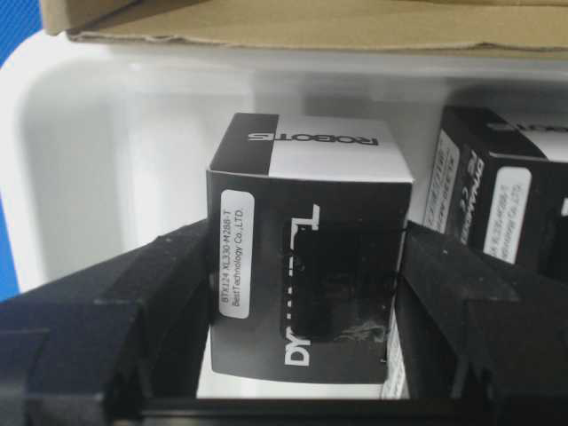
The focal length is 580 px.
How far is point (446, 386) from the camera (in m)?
0.115
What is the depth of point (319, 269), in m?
0.137
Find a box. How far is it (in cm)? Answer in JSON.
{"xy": [308, 193], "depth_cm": 13.0}
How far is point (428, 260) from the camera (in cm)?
11.5
